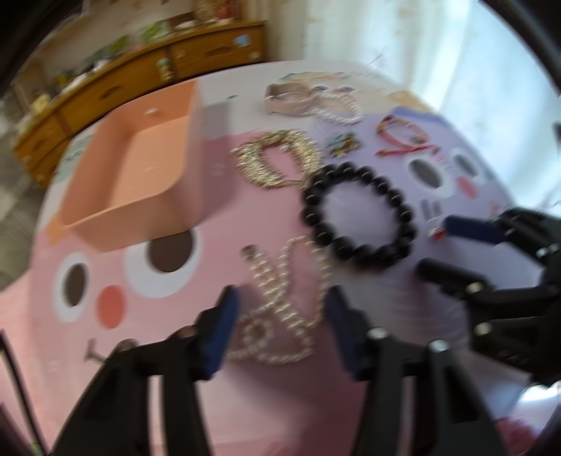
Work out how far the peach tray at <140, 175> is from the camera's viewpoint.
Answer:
About 17.5 cm
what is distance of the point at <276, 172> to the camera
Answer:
About 17.3 cm
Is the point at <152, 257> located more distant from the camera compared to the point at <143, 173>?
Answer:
No
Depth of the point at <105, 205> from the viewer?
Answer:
About 15.7 cm
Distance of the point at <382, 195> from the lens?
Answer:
About 16.3 cm
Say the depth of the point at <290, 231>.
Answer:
About 14.7 cm
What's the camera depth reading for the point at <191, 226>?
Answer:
About 14.7 cm
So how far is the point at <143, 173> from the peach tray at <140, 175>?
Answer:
About 0.4 cm
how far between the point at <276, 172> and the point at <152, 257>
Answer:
About 11.8 cm
